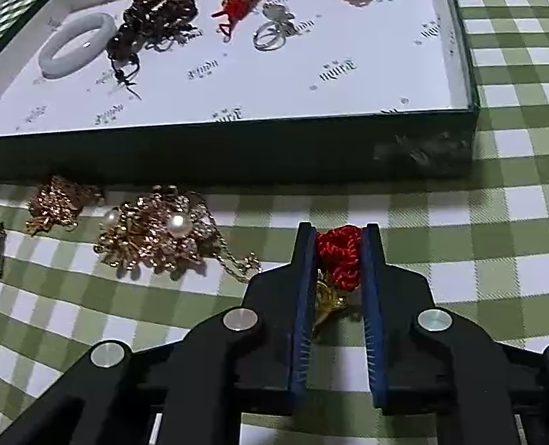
The spot at pixel <49, 150> from the spot at pixel <303, 2>, distance?
A. 109 mm
B. 174 mm

B

What depth does the camera see the spot at pixel <303, 2> at?
A. 397 mm
B. 242 mm

B

the spot at pixel <15, 379> further than 200 mm from cam
A. Yes
B. No

B

Tell me the distance between the camera and the spot at pixel <311, 39>.
A. 397 mm
B. 118 mm
C. 728 mm
D. 216 mm

D

Tell me how far into the scene the spot at pixel <388, 370> sits, measured from the camera.
A. 124 mm
B. 69 mm
C. 223 mm

B

At what distance from the camera does the spot at pixel <109, 95> appear?
A. 238 mm
B. 457 mm

A

Is the spot at pixel <148, 103> nearer than 100 mm to the camera or not?
A. Yes
B. No

B

From where this photo was taken, how far away is the spot at pixel <49, 150>?
A. 179 mm
B. 1118 mm
C. 329 mm
D. 607 mm

A

